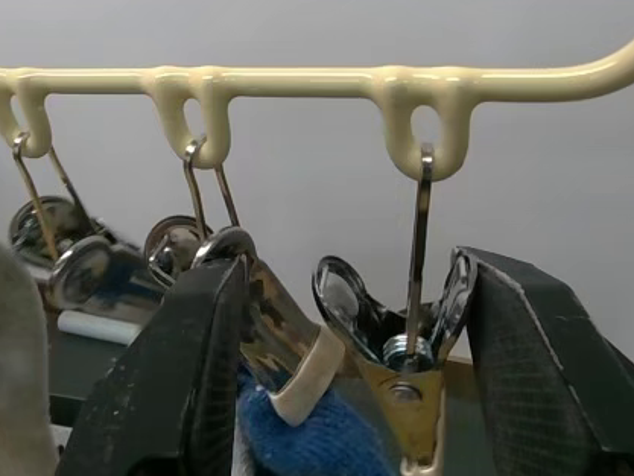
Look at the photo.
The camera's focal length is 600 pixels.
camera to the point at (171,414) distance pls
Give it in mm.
Roughly 64mm from the viewpoint.
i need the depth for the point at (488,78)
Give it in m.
About 0.116m.
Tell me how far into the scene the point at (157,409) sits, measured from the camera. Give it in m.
I'd say 0.065m.
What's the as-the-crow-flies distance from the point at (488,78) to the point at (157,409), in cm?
Around 8.8cm, point to point.
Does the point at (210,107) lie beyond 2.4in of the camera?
yes
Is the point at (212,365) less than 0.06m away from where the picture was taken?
no
